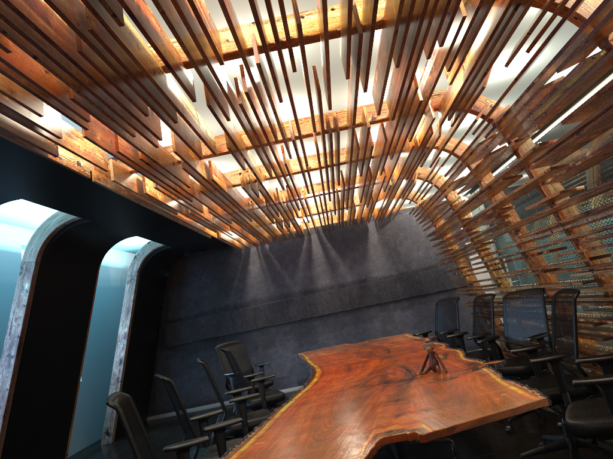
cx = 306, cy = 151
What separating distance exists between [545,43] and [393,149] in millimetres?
2519

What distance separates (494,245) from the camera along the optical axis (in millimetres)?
9912

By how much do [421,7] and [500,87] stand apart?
12.7 ft

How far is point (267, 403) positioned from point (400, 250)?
5359 mm

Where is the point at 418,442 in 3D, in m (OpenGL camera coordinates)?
(1.01, -2.64, -4.75)

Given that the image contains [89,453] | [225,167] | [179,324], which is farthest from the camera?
[179,324]

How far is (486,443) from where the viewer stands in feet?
15.8

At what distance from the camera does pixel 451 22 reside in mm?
3113

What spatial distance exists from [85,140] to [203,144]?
4.17 ft

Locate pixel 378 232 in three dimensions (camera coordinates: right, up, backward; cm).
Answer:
(152, -172, -1109)

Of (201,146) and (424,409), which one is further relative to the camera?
(201,146)

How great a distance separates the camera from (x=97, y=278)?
314 inches

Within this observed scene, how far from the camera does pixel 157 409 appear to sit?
10.4 m

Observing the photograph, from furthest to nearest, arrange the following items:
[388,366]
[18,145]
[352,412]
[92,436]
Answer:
[92,436] > [388,366] > [18,145] > [352,412]

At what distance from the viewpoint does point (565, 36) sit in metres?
5.27

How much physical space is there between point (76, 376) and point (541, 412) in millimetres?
6267

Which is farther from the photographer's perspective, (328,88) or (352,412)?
(328,88)

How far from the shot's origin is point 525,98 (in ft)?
13.6

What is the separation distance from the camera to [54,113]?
3.56 m

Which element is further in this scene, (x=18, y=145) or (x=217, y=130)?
(x=217, y=130)

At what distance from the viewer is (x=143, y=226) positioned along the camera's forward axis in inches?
295

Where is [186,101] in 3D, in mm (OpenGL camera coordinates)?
(-874, 361, -3821)

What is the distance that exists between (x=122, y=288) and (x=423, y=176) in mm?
7442
